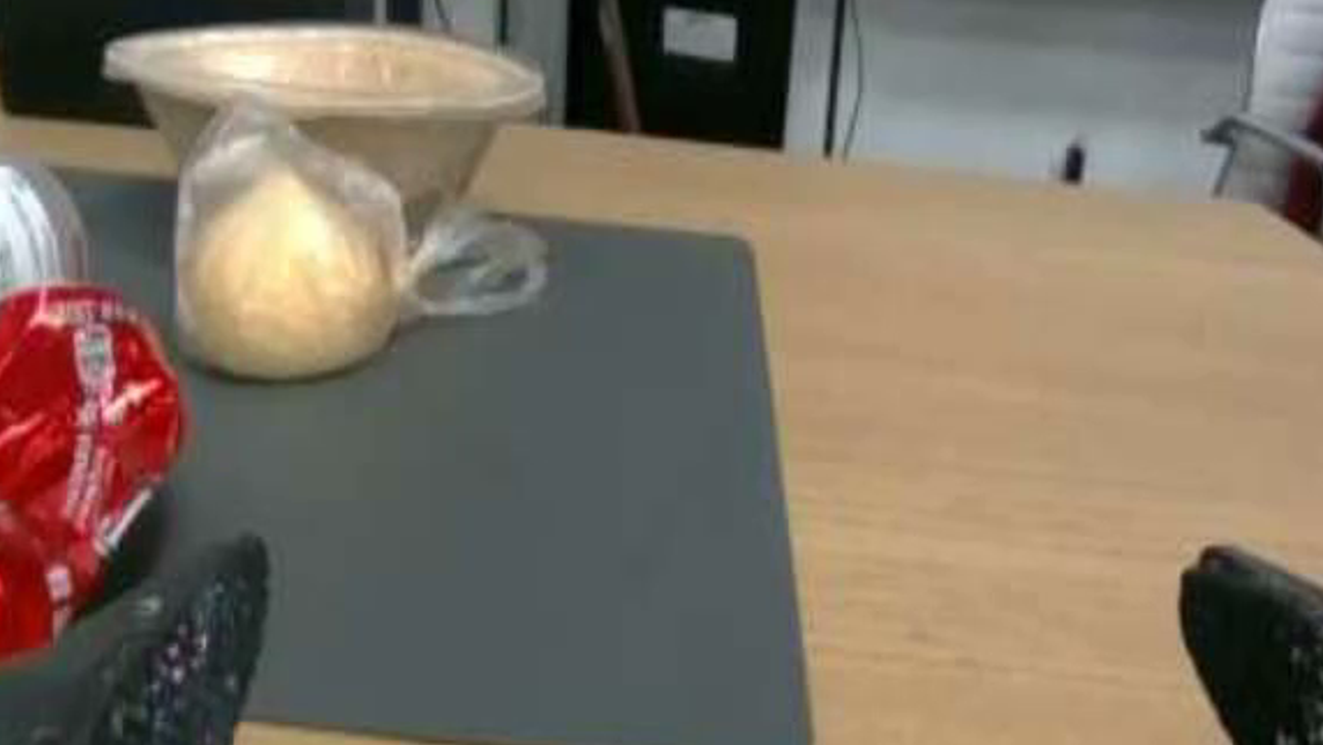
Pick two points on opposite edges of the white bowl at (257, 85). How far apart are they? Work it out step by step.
True size ~ 18.4 cm
Endpoints: (109, 46), (487, 147)
Apparent size = sqrt((487 - 109)**2 + (147 - 46)**2) = 391 px
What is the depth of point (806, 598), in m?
0.317
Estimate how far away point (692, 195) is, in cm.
67.8
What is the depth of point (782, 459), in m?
0.390
